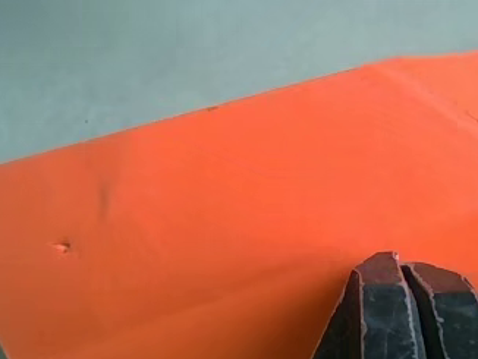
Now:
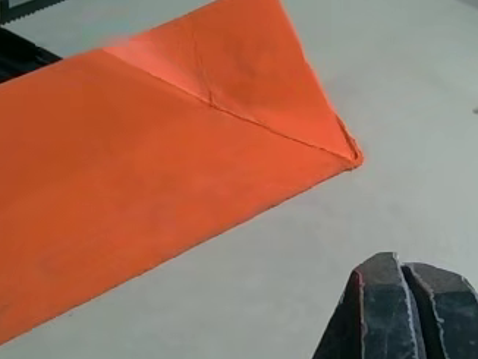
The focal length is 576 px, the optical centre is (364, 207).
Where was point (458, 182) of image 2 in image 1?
out of view
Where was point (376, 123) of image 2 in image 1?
out of view
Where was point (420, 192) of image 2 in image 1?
out of view
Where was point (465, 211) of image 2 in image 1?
out of view
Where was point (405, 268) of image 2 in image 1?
on the gripper
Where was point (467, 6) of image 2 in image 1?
out of view
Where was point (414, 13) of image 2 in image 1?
out of view
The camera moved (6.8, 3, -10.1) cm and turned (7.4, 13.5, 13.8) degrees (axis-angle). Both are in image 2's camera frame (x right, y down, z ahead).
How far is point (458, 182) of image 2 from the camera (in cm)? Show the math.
In image 1: out of view, so can't triangulate
Estimated depth ≈ 20.9 cm
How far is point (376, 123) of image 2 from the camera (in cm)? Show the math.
In image 1: out of view, so can't triangulate
Estimated depth ≈ 23.3 cm
